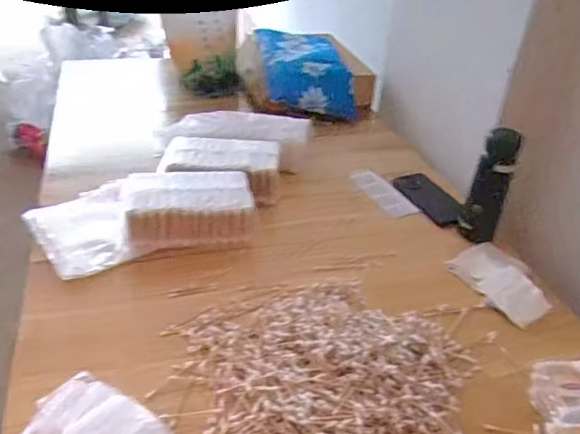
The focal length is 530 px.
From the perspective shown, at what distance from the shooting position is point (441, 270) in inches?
30.45

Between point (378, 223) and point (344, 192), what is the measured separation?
0.095 m

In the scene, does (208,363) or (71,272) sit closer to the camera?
(208,363)

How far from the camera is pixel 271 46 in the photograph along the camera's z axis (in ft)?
4.152

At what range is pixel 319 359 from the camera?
0.625 meters

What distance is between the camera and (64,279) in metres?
0.733

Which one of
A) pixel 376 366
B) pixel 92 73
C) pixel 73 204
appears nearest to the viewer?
pixel 376 366

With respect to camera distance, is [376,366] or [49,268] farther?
[49,268]

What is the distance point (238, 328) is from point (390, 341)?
19.1 cm

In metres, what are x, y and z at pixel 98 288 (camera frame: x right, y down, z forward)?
(-0.264, 0.098, 0.727)

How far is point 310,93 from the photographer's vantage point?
113.7 centimetres

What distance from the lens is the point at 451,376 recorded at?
62.4cm

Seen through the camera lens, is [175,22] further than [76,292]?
Yes

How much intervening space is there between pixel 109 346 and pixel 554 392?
0.521 m

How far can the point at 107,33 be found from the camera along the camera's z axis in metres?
2.151

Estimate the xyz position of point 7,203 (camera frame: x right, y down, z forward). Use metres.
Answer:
(-1.019, -0.048, 1.905)

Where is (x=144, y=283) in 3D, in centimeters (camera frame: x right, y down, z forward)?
(-20.2, 9.3, 73.5)

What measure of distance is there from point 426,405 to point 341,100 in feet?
2.443

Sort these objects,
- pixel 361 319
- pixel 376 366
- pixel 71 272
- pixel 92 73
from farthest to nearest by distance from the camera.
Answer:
pixel 92 73 > pixel 71 272 > pixel 361 319 > pixel 376 366

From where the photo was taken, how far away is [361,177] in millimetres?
1004

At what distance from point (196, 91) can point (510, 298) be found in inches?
32.87

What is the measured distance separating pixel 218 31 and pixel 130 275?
683 millimetres

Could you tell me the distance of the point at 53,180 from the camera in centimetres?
95.3
